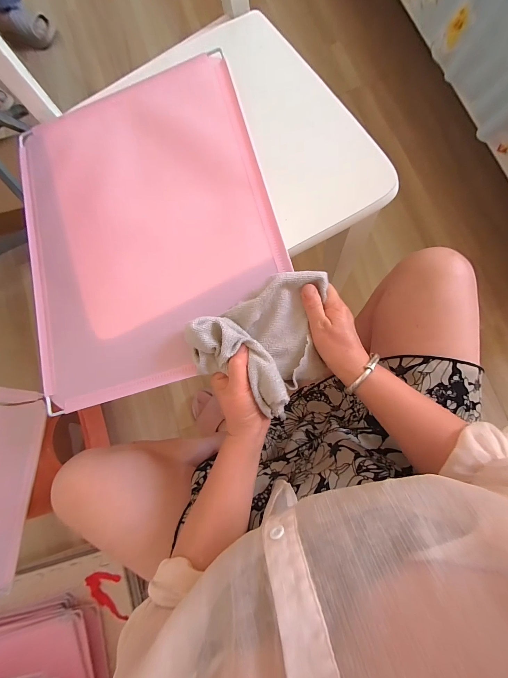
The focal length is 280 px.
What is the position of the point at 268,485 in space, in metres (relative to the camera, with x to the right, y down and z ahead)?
(0.019, 0.194, 0.366)

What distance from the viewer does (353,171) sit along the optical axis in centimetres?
34.3

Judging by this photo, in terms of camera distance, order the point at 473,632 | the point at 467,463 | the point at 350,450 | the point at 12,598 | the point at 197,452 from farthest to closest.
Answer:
1. the point at 12,598
2. the point at 197,452
3. the point at 350,450
4. the point at 467,463
5. the point at 473,632

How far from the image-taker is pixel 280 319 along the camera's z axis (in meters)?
0.310

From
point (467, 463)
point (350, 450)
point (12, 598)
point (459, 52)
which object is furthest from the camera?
point (12, 598)

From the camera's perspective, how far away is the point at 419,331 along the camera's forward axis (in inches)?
14.08

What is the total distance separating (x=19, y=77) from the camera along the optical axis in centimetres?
39.1

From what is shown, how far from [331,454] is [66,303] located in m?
0.400

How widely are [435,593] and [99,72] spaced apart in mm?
1596

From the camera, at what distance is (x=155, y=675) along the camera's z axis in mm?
163

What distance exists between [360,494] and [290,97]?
18.65 inches

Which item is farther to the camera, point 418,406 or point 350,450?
point 350,450

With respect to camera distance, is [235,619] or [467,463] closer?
[235,619]

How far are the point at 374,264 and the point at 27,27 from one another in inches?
58.35

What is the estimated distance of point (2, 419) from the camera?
1.718 feet

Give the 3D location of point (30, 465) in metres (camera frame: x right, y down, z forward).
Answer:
(-0.420, 0.237, 0.520)

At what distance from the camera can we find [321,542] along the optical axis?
7.19 inches

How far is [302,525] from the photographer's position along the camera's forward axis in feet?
0.645

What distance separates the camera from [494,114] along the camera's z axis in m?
0.600

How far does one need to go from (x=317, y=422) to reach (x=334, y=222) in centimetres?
29.9

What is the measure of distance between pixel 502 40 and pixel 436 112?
0.277 metres

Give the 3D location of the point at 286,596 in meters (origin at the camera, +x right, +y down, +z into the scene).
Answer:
(0.020, 0.156, 0.168)

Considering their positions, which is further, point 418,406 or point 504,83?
point 504,83
